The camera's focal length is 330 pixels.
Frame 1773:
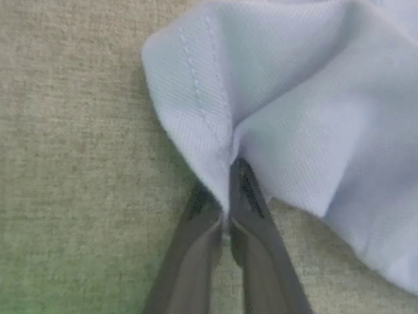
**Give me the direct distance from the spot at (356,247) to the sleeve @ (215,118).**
59 mm

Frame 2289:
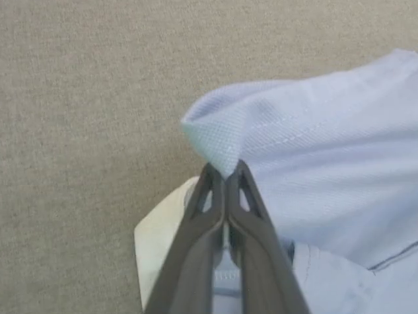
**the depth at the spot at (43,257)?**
198 mm

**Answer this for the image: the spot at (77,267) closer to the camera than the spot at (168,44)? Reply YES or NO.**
YES

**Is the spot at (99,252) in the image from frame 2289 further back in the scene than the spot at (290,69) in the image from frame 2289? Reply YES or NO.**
NO

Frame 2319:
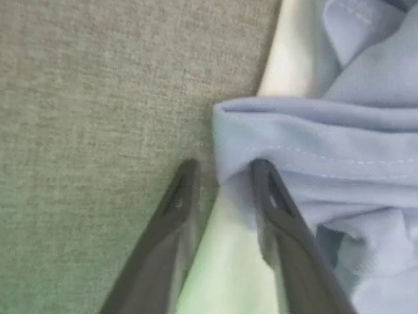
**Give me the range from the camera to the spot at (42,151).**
84 mm

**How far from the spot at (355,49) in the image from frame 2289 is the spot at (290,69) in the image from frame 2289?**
85 mm

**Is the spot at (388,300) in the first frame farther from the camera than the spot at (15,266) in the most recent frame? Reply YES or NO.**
YES

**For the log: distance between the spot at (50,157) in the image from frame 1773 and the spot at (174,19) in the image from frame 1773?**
55 mm

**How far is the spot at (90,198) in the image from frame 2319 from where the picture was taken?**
90 mm

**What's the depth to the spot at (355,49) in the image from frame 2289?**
314 mm

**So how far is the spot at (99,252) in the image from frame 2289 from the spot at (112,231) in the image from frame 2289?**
14 mm

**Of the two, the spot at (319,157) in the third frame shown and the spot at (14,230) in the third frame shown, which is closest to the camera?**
the spot at (14,230) in the third frame shown

